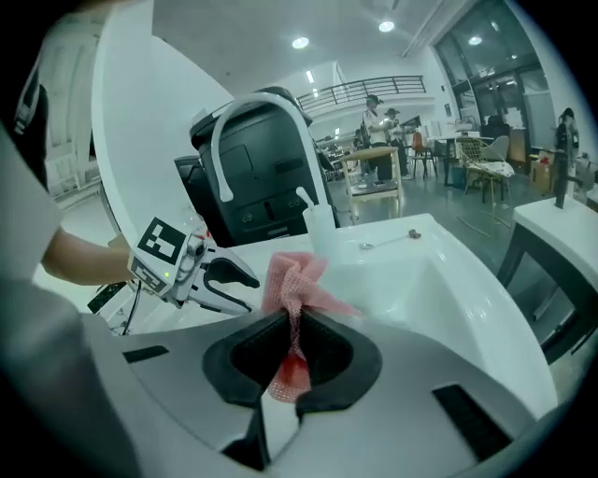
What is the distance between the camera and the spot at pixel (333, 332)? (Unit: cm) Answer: 6.7 cm.
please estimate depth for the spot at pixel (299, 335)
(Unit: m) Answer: 0.098 m.
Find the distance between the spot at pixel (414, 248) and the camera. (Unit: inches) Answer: 9.3 in.
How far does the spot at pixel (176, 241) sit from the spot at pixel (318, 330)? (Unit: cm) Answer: 20.4 cm.
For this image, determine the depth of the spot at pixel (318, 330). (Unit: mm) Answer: 79 mm.
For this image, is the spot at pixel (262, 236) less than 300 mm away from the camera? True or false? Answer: False.
